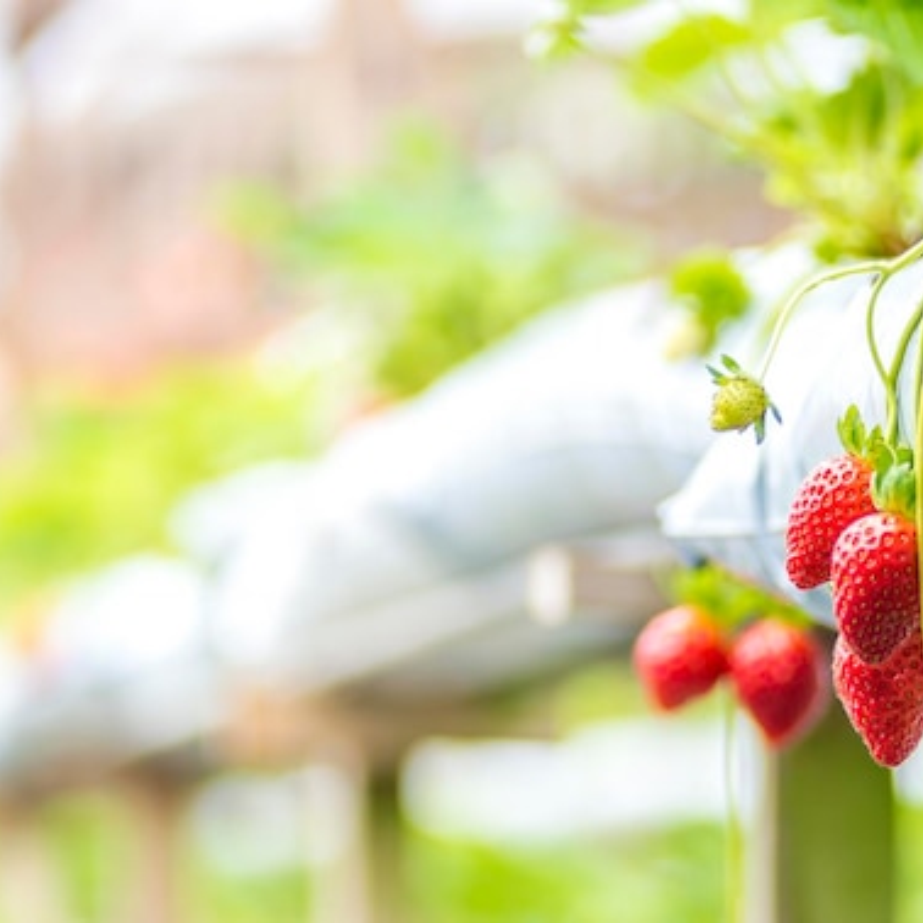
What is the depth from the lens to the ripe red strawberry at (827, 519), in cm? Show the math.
Edges: (866, 462), (787, 578)
Real size across the line of sight ≈ 2.8 cm
Apparent size = √((866 - 787)² + (578 - 462)²) = 140 px
Focal length ≈ 4510 px
Distance from the camera = focal length × real size / apparent size = 4510 × 2.8 / 140 = 90.2 cm
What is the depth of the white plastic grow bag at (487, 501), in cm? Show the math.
Edges: (215, 642), (697, 366)
Real size across the line of sight ≈ 20.6 cm
Apparent size = √((697 - 215)² + (642 - 366)²) = 555 px
Distance from the camera = focal length × real size / apparent size = 4510 × 20.6 / 555 = 167.4 cm
